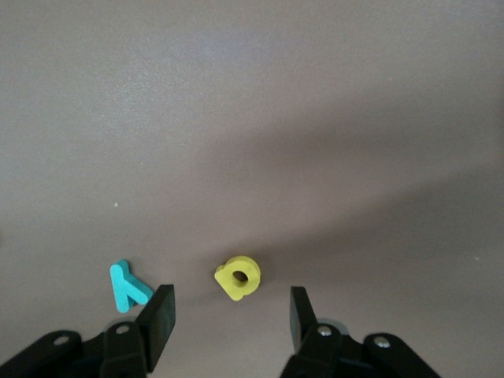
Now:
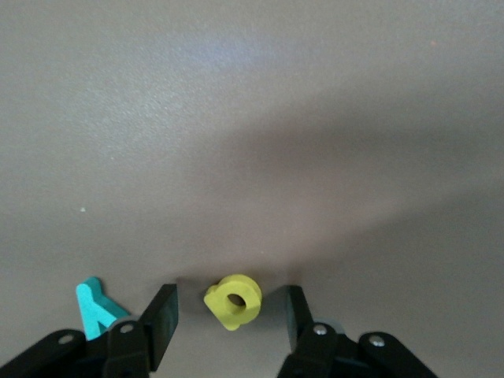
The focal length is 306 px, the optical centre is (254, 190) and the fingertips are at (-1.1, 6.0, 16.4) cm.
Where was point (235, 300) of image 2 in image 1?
[239, 276]
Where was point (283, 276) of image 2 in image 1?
[281, 255]
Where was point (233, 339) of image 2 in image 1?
[237, 306]
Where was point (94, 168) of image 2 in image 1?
[126, 170]
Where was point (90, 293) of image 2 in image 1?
[121, 272]
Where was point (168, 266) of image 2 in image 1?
[184, 250]
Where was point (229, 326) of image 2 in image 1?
[234, 297]
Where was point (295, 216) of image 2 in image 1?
[290, 208]
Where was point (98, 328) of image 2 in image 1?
[127, 301]
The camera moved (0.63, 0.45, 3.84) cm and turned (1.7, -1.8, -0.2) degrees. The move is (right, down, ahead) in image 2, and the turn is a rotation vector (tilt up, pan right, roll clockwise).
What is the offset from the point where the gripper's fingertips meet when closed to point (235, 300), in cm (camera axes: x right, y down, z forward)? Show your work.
Match in image 1: (239, 276)
Lens distortion: small
With the camera's turn undone = (239, 276) rotated by (-1.7, 1.8, 0.2) degrees = (248, 286)
Disparity in y = 286 - 300 = -14 px
Pixels from centre = 286 - 190 = 96 px
Depth = (focal length * move down - pixels from centre * move ahead) / disparity = (306 * 0.45 - 96 * 3.84) / (-14) = (137.7 - 368.64) / (-14) = -230.94 / (-14) = 16.5 cm
Right of the camera = (x - centre x) * depth / focal length = (235 - 254) * 16.5 / 306 = -1.0 cm
Down from the camera = (y - centre y) * depth / focal length = (300 - 190) * 16.5 / 306 = 5.9 cm
Offset = (right, down, depth) - fingertips = (-1.0, 5.9, 16.5) - (-1.1, 6.0, 16.4) = (0.1, -0.1, 0.1) cm
Would closing now pinch that exact spot? yes
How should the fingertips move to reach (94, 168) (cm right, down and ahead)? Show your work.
Match in image 1: (126, 170)
Lens distortion: small
With the camera's turn undone = (126, 170) rotated by (-1.7, 1.8, 0.2) degrees = (137, 179)
Disparity in x = 137 - 94 = 43 px
Pixels from centre = 137 - 254 = -117 px
Depth = (focal length * move right - pixels from centre * move ahead) / disparity = (306 * 0.63 - (-117) * 3.84) / 43 = (192.78 - (-449.28)) / 43 = 642.06 / 43 = 14.9 cm
Right of the camera = (x - centre x) * depth / focal length = (94 - 254) * 14.9 / 306 = -7.8 cm
Down from the camera = (y - centre y) * depth / focal length = (168 - 190) * 14.9 / 306 = -1.1 cm
Offset = (right, down, depth) - fingertips = (-7.8, -1.1, 14.9) - (-1.1, 6.0, 16.4) = (-6.7, -7.1, -1.5) cm
Would closing now pinch that exact spot? no
